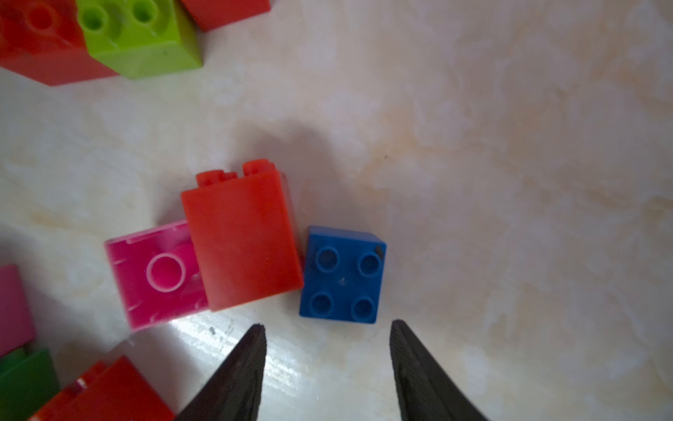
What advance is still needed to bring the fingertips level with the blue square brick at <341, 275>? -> 1.1 centimetres
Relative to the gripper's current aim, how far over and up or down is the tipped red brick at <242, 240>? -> left: 3.0 centimetres; up: 4.1 centimetres
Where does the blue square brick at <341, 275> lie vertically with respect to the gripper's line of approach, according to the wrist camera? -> up: 2.0 centimetres
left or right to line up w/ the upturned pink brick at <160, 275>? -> left
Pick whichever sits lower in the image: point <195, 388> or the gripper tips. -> point <195, 388>
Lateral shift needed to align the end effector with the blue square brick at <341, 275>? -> right: 0.5 centimetres
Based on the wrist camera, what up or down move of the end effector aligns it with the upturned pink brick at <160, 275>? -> up: 2.6 centimetres
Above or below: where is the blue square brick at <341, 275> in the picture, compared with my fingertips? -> above
